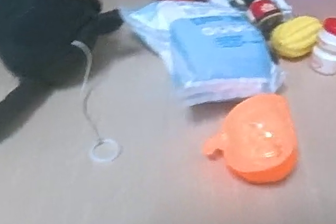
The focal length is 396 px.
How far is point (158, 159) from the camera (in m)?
0.23
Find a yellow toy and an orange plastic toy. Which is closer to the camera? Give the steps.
Yellow toy: pixel (296, 36), depth ≈ 30.3 cm
Orange plastic toy: pixel (259, 138), depth ≈ 21.1 cm
Compare the depths: 21.1 < 30.3
Answer: orange plastic toy
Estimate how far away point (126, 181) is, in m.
0.21
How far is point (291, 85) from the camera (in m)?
0.29
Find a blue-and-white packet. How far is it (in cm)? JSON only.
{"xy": [216, 53], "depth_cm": 23.7}
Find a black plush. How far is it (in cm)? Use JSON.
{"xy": [44, 32], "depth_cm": 22.3}
